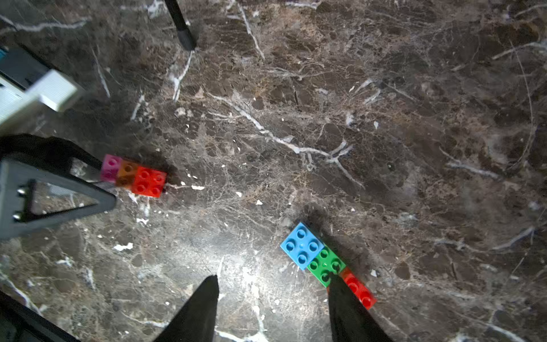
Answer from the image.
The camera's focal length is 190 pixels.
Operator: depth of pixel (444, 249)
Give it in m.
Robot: That's 0.206 m.
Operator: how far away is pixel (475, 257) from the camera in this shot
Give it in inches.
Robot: About 7.9 in.
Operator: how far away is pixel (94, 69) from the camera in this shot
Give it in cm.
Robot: I'd say 30.0 cm.
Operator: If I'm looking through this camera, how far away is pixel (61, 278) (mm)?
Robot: The camera is 284 mm from pixel (61, 278).
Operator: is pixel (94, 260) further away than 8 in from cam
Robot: yes
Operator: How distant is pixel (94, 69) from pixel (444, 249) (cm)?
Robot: I'd say 52.6 cm.
